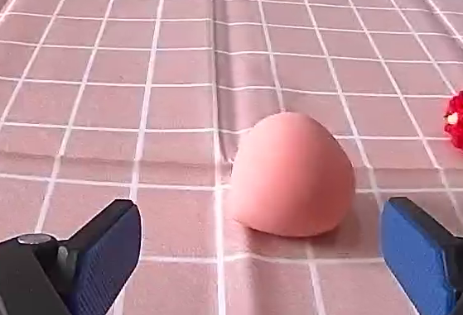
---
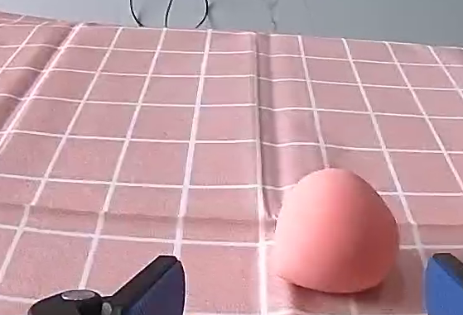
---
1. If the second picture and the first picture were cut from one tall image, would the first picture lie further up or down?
Down.
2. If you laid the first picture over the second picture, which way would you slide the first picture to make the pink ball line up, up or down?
Down.
